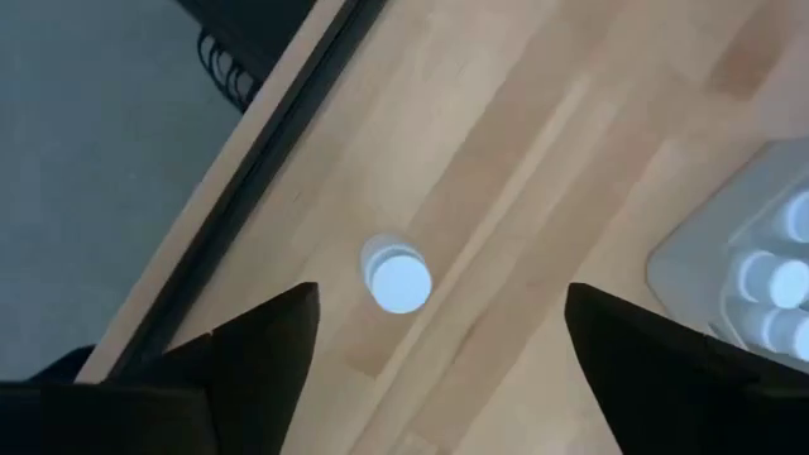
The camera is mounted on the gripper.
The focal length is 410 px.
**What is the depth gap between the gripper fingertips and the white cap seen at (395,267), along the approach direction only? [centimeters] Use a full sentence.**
Along where the gripper points, the separation between its tips and the white cap seen at (395,267) is 12 cm.

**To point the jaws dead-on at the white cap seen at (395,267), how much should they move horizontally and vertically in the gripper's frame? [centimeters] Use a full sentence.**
The sideways and vertical offset from the gripper's axis to the white cap seen at (395,267) is 2 cm left and 5 cm down.

